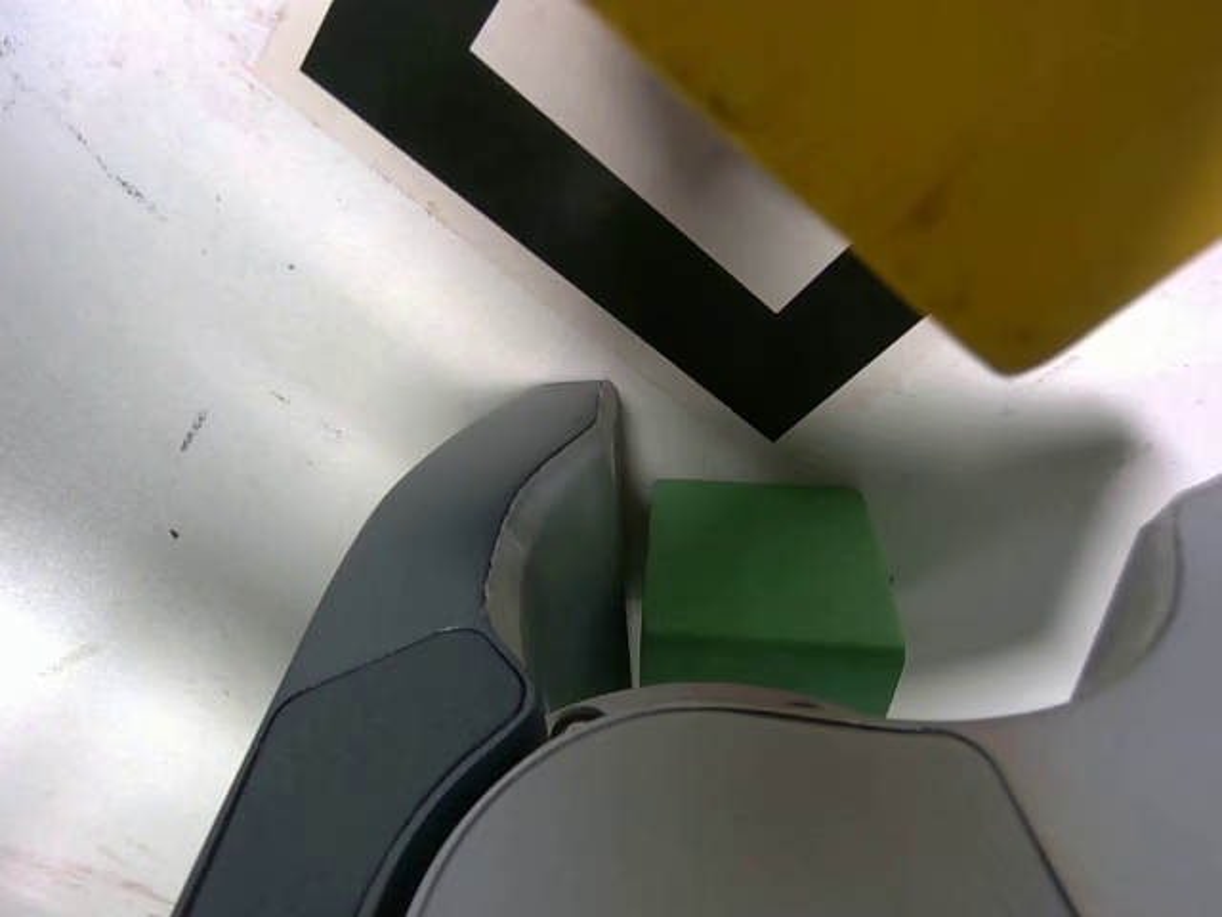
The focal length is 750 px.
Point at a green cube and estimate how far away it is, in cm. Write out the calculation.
Pixel: (764, 583)
Edge pixels: (643, 585), (894, 604)
Apparent size = √((894 - 643)² + (604 - 585)²) = 252 px
Actual size ≈ 3.9 cm
Distance = focal length × actual size / apparent size = 750 × 3.9 / 252 = 11.6 cm
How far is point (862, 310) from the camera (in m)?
0.121
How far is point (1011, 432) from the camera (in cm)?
13.1
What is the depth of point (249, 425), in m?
0.146
